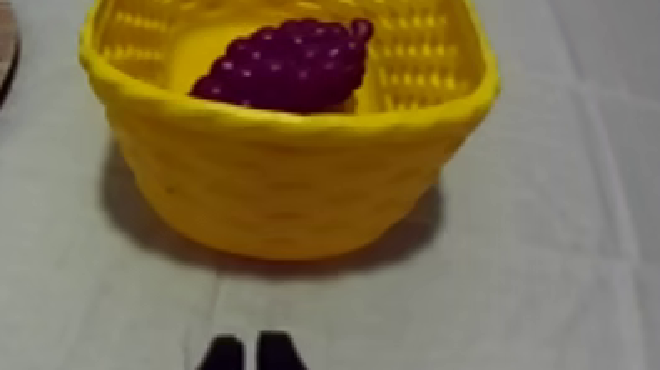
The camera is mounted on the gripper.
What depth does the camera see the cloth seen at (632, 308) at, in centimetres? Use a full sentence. The estimated depth of the cloth seen at (632, 308) from the camera is 33.0 cm.
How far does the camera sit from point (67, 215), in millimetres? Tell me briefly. The depth of point (67, 215) is 313 mm.
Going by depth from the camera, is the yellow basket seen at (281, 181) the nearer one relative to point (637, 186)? yes
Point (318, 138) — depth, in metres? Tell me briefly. The camera sees point (318, 138) at a depth of 0.234 m.
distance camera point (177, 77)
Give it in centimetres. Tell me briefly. Point (177, 77) has a depth from the camera of 39.1 cm.
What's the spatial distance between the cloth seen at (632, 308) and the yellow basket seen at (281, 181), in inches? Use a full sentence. The 3D distance between the cloth seen at (632, 308) and the yellow basket seen at (281, 181) comes to 8.4 in.
